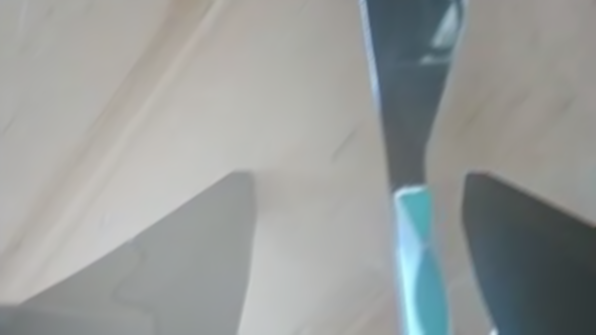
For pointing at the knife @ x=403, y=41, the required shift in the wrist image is up.
